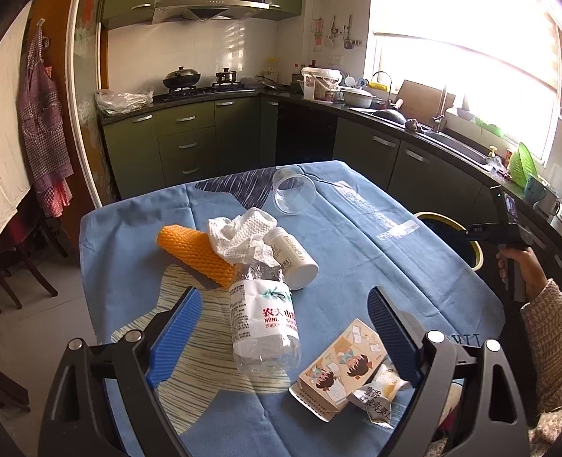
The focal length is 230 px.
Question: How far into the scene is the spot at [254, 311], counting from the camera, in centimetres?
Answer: Approx. 20cm.

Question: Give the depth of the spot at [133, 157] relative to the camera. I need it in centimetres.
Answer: Approx. 139cm.

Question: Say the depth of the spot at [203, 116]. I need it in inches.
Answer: Approx. 60in.

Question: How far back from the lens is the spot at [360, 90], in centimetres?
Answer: Approx. 123cm.

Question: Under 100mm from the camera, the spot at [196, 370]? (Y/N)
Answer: N.

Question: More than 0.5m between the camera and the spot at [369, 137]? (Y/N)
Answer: Y.

